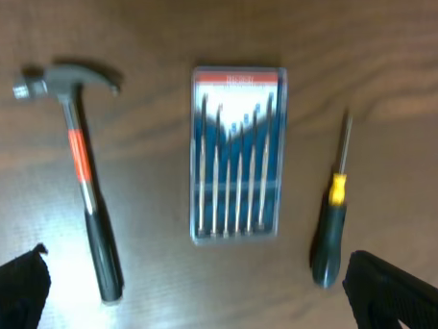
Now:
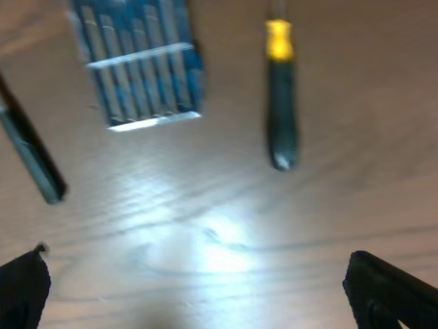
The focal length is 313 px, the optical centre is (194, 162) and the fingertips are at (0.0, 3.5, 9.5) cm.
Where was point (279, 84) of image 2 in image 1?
[334, 221]
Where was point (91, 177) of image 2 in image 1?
[152, 277]
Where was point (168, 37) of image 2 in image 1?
[262, 174]
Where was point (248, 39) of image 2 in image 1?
[311, 185]
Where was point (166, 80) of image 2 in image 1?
[250, 206]
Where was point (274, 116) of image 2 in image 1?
[323, 245]
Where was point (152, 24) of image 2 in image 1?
[252, 162]
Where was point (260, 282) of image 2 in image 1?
out of view
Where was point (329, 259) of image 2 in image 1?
out of view
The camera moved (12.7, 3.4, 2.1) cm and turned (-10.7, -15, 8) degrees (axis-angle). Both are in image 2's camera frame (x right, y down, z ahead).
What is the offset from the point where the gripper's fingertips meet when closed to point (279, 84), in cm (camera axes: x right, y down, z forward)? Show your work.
Match in image 1: (334, 221)
Lens distortion: small
Without the rotation = (334, 221) rotated by (10.7, 15, -8) degrees = (450, 137)
Shift in x = 450 − 279 = 171 px
Pixels from centre = 450 − 194 = 256 px
Depth = (focal length × move right − pixels from centre × move ahead) ÷ shift = (313 × 12.7 − 256 × 2.1) ÷ 171 = (3975.1 − 537.6) ÷ 171 = 3437.5 ÷ 171 = 20.1 cm
Right of the camera = (x − centre x) × depth ÷ focal length = (279 − 194) × 20.1 ÷ 313 = 5.5 cm
Down from the camera = (y − centre y) × depth ÷ focal length = (84 − 162) × 20.1 ÷ 313 = -5.0 cm
From the fingertips = (right, down, depth) − fingertips = (5.5, -5.0, 20.1) − (0.0, 3.5, 9.5) = (5.5, -8.5, 10.6) cm
If I closed now, would that point be between the fingertips? no
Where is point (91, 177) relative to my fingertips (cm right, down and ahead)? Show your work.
Match in image 1: (152, 277)
Lens distortion: small
Without the rotation = (152, 277) rotated by (10.7, 15, -8) degrees = (246, 213)
Shift in x = 246 − 91 = 155 px
Pixels from centre = 246 − 194 = 52 px
Depth = (focal length × move right − pixels from centre × move ahead) ÷ shift = (313 × 12.7 − 52 × 2.1) ÷ 155 = (3975.1 − 109.2) ÷ 155 = 3865.9 ÷ 155 = 24.9 cm
Right of the camera = (x − centre x) × depth ÷ focal length = (91 − 194) × 24.9 ÷ 313 = -8.2 cm
Down from the camera = (y − centre y) × depth ÷ focal length = (177 − 162) × 24.9 ÷ 313 = 1.2 cm
From the fingertips = (right, down, depth) − fingertips = (-8.2, 1.2, 24.9) − (0.0, 3.5, 9.5) = (-8.2, -2.3, 15.4) cm
If I closed now, would that point be between the fingertips? no
